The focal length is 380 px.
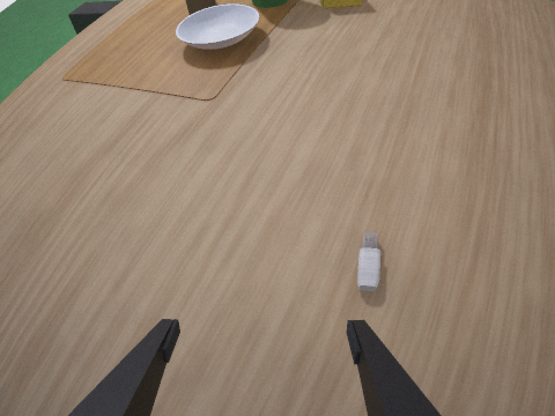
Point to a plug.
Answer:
(369, 262)

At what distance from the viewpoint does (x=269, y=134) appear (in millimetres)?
376

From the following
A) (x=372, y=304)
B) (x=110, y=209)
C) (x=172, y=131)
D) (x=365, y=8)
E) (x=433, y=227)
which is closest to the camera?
(x=372, y=304)

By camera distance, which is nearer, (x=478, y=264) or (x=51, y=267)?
(x=478, y=264)

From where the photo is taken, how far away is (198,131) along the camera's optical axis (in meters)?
0.390

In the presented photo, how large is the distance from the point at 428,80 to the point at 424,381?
0.338m

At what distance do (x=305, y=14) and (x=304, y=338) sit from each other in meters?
0.473

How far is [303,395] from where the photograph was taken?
234 millimetres

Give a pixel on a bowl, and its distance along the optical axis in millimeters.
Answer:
(217, 26), 514 millimeters

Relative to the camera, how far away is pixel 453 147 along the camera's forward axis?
0.346m

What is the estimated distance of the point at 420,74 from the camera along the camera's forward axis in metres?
0.416

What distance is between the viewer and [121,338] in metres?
0.268

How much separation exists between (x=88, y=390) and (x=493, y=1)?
2.661 feet

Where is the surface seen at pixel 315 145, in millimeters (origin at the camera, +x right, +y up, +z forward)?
(37, 62, 362)

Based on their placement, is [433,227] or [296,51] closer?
[433,227]

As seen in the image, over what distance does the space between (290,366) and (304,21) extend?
1.542ft

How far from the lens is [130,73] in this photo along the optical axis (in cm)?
47.5

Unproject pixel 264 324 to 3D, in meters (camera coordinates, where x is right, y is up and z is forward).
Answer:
(-0.010, -0.085, 0.267)

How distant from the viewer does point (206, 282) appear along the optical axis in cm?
29.0
